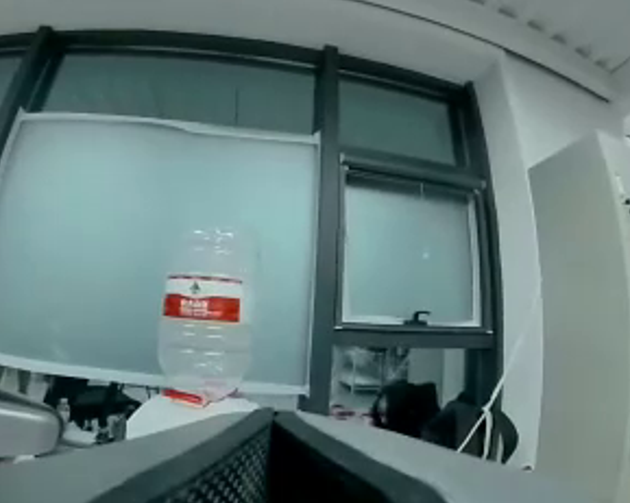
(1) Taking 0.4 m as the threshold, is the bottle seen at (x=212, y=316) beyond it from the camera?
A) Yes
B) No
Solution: A)
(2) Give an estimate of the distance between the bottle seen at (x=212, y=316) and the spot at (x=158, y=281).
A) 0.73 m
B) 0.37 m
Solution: A)
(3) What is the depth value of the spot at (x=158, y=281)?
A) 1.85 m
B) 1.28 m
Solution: B)
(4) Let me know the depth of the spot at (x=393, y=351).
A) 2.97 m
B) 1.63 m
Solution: B)
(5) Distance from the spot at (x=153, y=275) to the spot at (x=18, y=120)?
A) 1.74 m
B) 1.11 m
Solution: B)
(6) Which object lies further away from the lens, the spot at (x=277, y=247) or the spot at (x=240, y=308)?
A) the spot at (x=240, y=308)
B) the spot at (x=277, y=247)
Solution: B)
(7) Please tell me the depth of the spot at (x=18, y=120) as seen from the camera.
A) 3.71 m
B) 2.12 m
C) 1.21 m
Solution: C)
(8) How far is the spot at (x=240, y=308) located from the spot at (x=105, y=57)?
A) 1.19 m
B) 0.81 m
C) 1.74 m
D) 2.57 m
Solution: C)
